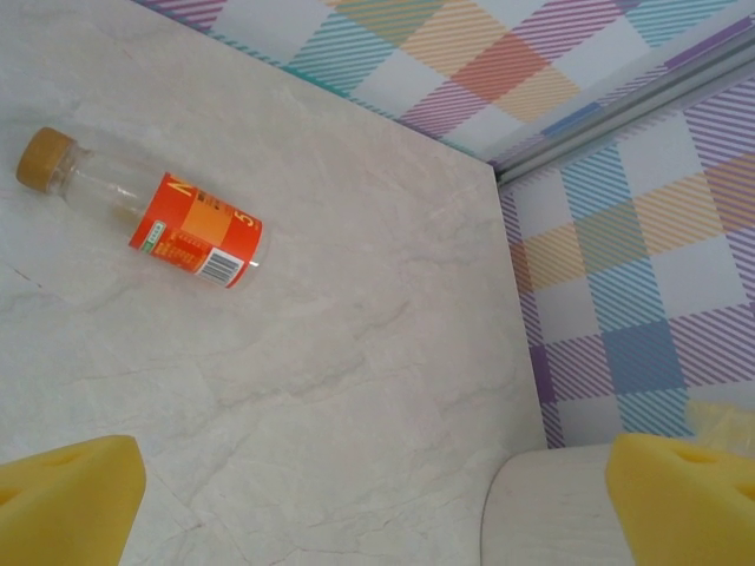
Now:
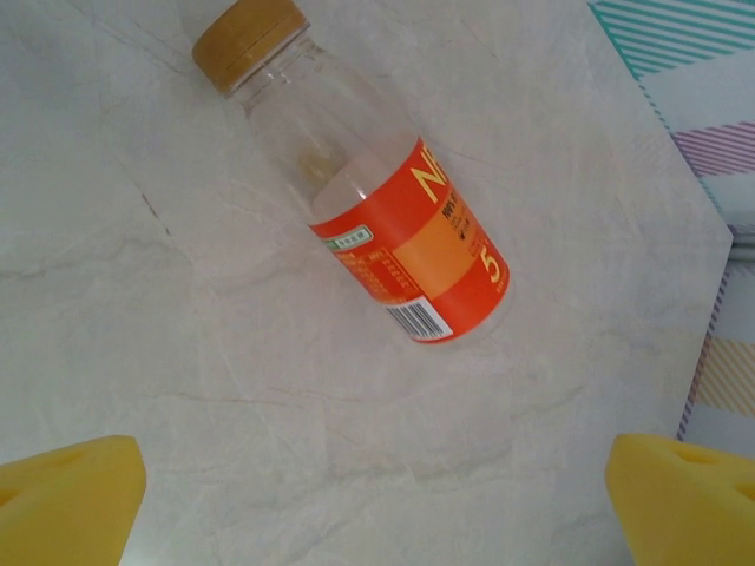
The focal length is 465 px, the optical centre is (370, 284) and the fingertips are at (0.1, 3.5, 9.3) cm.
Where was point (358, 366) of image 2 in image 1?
[209, 331]
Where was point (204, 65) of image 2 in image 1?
[25, 183]
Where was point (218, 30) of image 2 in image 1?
[24, 161]
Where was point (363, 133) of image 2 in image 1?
[138, 184]
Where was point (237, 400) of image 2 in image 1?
[129, 372]
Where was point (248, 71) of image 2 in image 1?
[50, 174]
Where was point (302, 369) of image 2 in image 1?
[169, 341]
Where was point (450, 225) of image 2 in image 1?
[206, 204]
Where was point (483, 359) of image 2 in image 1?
[307, 303]
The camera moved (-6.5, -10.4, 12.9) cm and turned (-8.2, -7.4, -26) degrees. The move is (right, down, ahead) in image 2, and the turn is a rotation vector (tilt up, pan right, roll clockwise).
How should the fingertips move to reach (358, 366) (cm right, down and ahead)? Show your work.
Same point in image 1: (209, 331)
Lens distortion: small
Corrected for the turn = (209, 331) rotated by (8.2, 7.4, 26) degrees = (282, 206)
Shift in y = 206 - 366 = -160 px
Pixels from centre = 206 - 284 = -78 px
Depth = (focal length × move down - pixels from centre × move ahead) / shift = (465 × (-10.4) - (-78) × 12.9) / (-160) = (-4836 - (-1006.2)) / (-160) = -3829.8 / (-160) = 23.9 cm
Right of the camera = (x - centre x) × depth / focal length = (358 - 370) × 23.9 / 465 = -0.6 cm
Down from the camera = (y - centre y) × depth / focal length = (366 - 284) × 23.9 / 465 = 4.2 cm
From the fingertips = (right, down, depth) - fingertips = (-0.6, 4.2, 23.9) - (0.1, 3.5, 9.3) = (-0.7, 0.7, 14.6) cm
Between the fingers? no
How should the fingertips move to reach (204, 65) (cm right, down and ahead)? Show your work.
Same point in image 1: (25, 183)
Lens distortion: small
Corrected for the turn = (25, 183) rotated by (8.2, 7.4, 26) degrees = (181, -6)
Shift in y = -6 - 65 = -71 px
Pixels from centre = -6 - 284 = -290 px
Depth = (focal length × move down - pixels from centre × move ahead) / shift = (465 × (-10.4) - (-290) × 12.9) / (-71) = (-4836 - (-3741)) / (-71) = -1095 / (-71) = 15.4 cm
Right of the camera = (x - centre x) × depth / focal length = (204 - 370) × 15.4 / 465 = -5.5 cm
Down from the camera = (y - centre y) × depth / focal length = (65 - 284) × 15.4 / 465 = -7.3 cm
From the fingertips = (right, down, depth) - fingertips = (-5.5, -7.3, 15.4) - (0.1, 3.5, 9.3) = (-5.6, -10.8, 6.1) cm
Between the fingers? no
